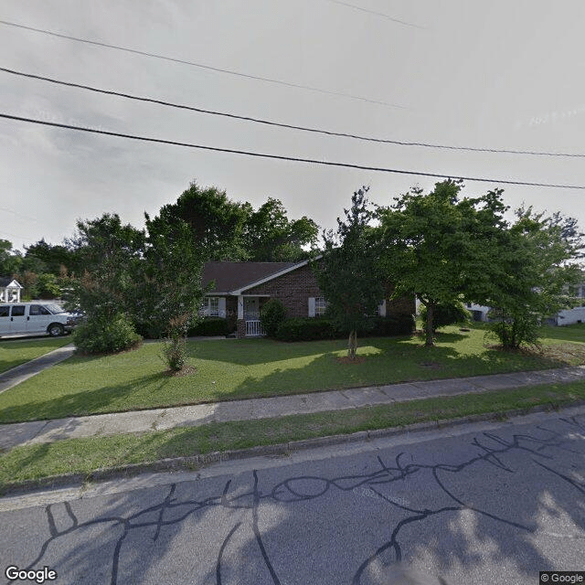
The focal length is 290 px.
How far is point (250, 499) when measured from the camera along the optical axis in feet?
10.9

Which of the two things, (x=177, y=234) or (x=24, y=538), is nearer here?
(x=24, y=538)

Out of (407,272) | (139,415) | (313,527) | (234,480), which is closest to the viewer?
(313,527)

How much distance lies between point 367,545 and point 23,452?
4.77 metres

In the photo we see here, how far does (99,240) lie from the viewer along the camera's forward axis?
10.7m

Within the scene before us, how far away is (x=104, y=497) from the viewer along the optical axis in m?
3.38

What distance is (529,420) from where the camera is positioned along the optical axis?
220 inches

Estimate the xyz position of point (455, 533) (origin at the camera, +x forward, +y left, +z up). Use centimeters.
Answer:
(281, -156, -231)

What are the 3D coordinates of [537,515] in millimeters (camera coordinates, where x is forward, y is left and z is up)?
(3029, -2525, -2308)

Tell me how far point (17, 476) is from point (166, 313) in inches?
190

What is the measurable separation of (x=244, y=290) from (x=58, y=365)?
8.10m

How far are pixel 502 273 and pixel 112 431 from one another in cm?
1056

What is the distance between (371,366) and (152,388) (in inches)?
244

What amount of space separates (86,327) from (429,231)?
1288cm

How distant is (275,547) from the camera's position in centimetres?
267

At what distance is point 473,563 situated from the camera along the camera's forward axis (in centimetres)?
249

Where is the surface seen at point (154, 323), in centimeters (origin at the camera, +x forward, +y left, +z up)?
(824, 387, -86)

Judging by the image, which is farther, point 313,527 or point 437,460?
point 437,460

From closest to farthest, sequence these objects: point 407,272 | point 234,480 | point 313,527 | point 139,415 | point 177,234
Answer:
1. point 313,527
2. point 234,480
3. point 139,415
4. point 177,234
5. point 407,272

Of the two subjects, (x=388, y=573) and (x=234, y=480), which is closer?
(x=388, y=573)

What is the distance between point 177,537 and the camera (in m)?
2.79

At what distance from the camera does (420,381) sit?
7711mm

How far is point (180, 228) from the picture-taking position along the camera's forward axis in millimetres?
8492
